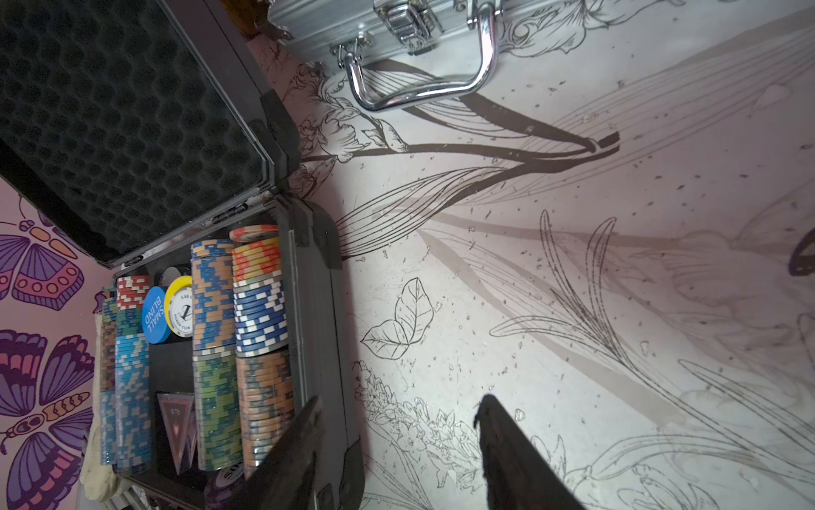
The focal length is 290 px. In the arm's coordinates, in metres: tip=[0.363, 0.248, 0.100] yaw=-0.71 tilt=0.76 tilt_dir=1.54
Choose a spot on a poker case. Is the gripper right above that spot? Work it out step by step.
Poker case: at (151, 144)
Where the gripper would land: (478, 356)
Error right in the image ≈ -0.246 m
Error up in the image ≈ 0.147 m
Image right, in the arm's axes = (cos(yaw), sin(yaw)) = (cos(-0.71), sin(-0.71)) = (0.758, -0.652)
Image up, in the arm's axes = (-sin(yaw), cos(yaw)) = (0.652, 0.758)
Move = error right · image right + error up · image up = -0.246 · (0.758, -0.652) + 0.147 · (0.652, 0.758) = (-0.091, 0.272) m
Target = tip + move = (0.363, 0.248) + (-0.091, 0.272) = (0.272, 0.520) m
Length of the move = √((-0.091)² + 0.272²) = 0.287 m
Lined up (within 0.02 m)? 0.287 ≥ 0.02, so no
